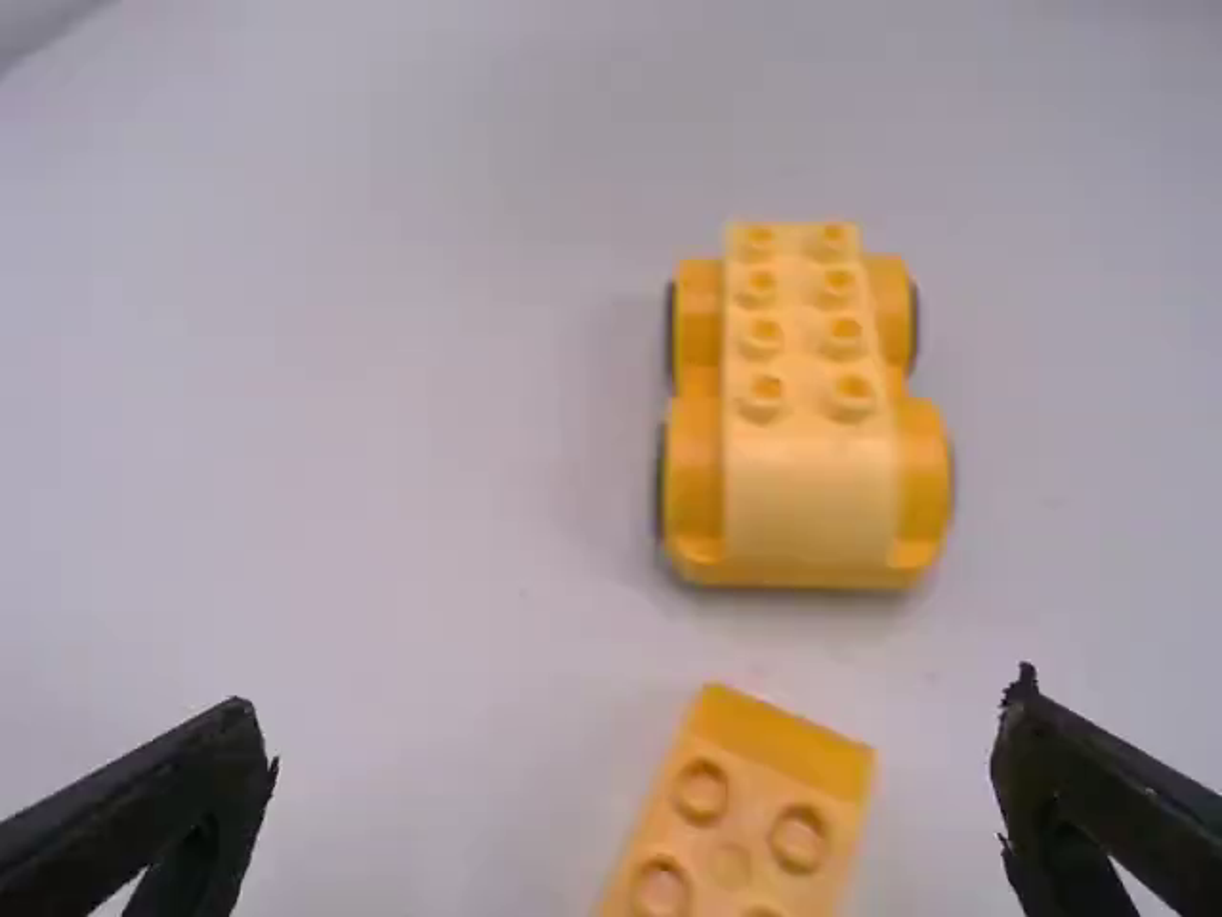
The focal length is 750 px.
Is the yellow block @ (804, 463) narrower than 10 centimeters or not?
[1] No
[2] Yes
[2] Yes
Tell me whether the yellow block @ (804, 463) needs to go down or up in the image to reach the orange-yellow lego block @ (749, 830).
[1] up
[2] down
[2] down
